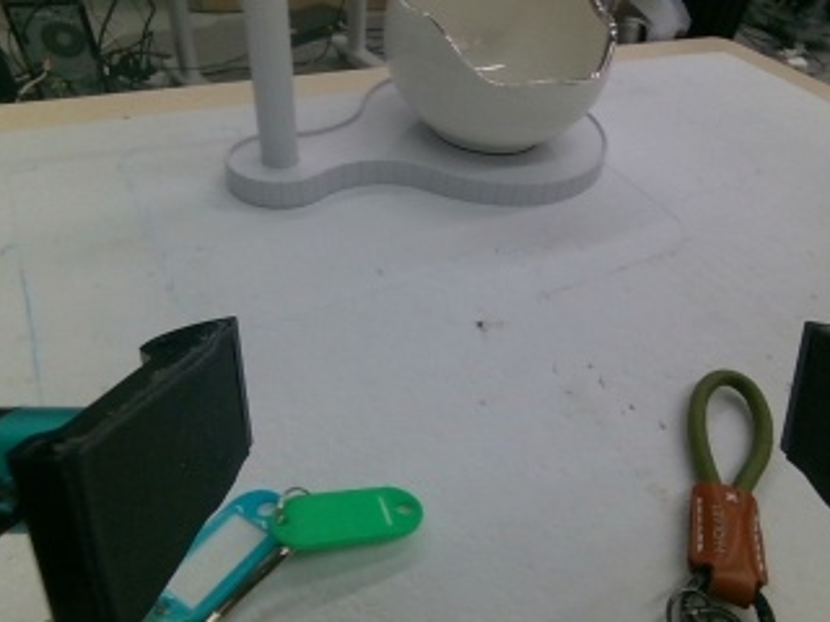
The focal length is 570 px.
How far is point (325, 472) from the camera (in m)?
0.196
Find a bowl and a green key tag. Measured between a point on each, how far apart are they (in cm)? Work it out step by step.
Bowl: at (499, 63), depth ≈ 37.5 cm
Green key tag: at (338, 519), depth ≈ 17.4 cm
Gap in the image plane ≈ 23.9 cm
Depth gap = 37.5 − 17.4 = 20.1 cm
Total distance = √(gap in the image plane² + depth gap²) = √(23.9² + 20.1²) = 31.2 cm
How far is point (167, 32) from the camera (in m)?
1.868
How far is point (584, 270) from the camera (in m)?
0.300
